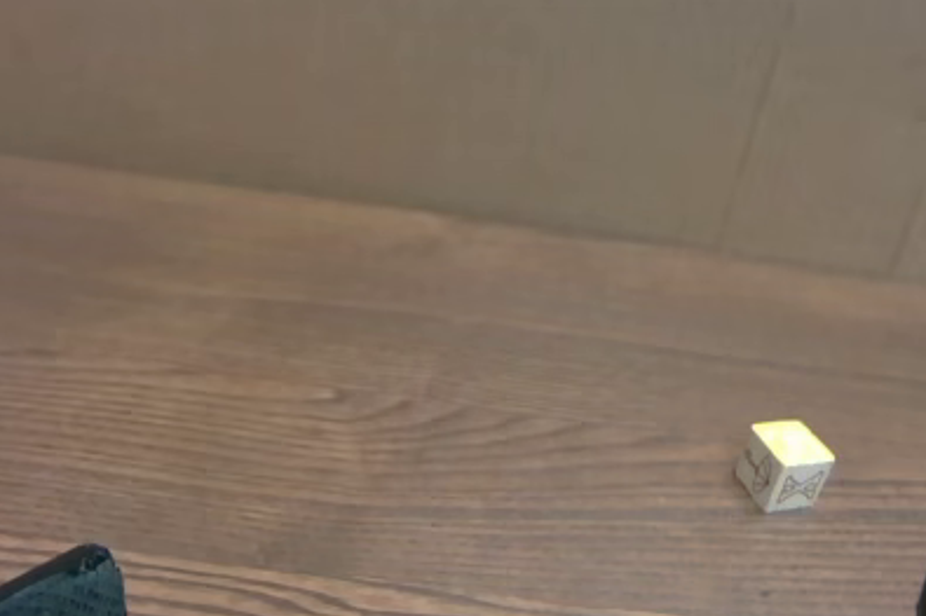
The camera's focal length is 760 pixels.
Query: Quick check: the cream wooden hammer cube near (784, 467) wider than 0.02m?
Result: Yes.
Query: I'd like the distance from the camera to the cream wooden hammer cube near (784, 467). Measure in m.
Result: 0.349m from the camera.
